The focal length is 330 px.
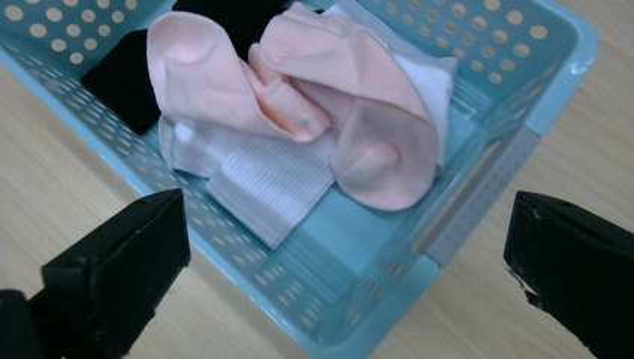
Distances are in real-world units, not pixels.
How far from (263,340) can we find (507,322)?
0.164m

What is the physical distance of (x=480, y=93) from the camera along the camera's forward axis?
0.240m

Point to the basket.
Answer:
[359, 298]

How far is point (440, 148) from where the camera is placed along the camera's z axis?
21.5 cm

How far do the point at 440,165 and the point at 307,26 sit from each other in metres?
0.126

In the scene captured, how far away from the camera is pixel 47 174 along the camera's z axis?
255 mm

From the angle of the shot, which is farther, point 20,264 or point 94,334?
point 20,264

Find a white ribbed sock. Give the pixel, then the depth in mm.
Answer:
[272, 183], 228 mm

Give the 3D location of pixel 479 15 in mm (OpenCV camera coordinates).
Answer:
(98, -99, 195)

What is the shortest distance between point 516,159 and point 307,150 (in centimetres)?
12.4

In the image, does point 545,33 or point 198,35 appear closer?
point 545,33

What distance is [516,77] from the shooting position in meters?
0.208

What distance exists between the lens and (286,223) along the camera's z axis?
22.5 centimetres

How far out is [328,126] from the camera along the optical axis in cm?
21.5

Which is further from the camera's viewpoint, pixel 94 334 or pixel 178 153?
pixel 178 153

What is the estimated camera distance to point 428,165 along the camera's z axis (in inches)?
8.21

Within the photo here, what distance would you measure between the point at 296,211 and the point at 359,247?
0.165 feet

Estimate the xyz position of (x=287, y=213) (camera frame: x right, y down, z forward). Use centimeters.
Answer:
(-2.0, 2.4, 22.7)

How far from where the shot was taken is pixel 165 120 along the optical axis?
0.794 ft
